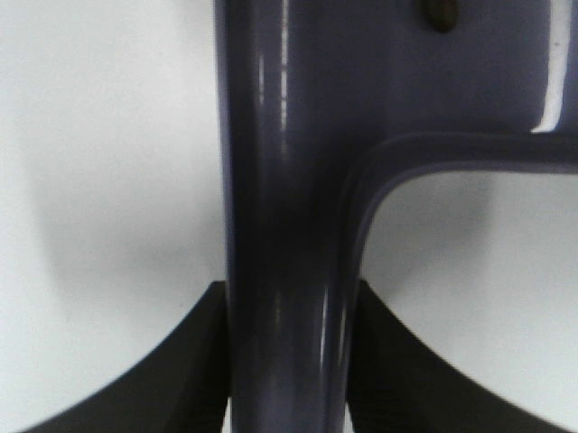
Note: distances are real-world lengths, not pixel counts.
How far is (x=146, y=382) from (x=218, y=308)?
29mm

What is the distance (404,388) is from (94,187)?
0.09 meters

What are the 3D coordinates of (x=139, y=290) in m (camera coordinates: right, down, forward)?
(-0.042, 0.027, 0.128)

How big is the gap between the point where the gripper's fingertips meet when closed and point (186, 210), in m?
0.04

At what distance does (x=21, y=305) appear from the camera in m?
0.13

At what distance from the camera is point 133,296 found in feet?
0.43

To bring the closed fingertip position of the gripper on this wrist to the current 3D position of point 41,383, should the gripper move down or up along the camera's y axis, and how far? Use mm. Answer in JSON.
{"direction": "down", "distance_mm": 28}

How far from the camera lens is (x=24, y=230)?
124 mm

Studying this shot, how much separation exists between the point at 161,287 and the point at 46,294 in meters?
0.03

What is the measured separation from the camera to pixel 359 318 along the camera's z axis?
0.10m

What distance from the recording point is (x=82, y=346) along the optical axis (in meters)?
0.14

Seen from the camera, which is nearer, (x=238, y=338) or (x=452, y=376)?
(x=452, y=376)

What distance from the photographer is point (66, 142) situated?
114 millimetres

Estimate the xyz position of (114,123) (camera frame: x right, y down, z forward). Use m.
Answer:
(-0.043, -0.018, 0.112)

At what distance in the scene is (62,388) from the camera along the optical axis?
14.5cm

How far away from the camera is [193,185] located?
116mm

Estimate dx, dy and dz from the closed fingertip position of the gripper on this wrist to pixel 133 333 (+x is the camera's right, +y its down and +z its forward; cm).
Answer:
(-4.6, 0.9, 1.3)

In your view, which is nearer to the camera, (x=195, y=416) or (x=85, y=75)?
(x=195, y=416)

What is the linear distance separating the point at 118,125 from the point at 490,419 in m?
0.10

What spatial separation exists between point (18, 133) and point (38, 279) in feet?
0.14

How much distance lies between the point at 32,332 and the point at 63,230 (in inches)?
1.52

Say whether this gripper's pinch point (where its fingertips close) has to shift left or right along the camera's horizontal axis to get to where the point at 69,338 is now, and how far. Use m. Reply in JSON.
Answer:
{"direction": "left", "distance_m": 0.066}

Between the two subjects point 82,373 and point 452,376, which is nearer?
point 452,376

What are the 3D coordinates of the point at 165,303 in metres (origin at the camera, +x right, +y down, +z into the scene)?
(-0.035, 0.031, 0.129)

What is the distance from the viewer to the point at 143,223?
0.12 meters
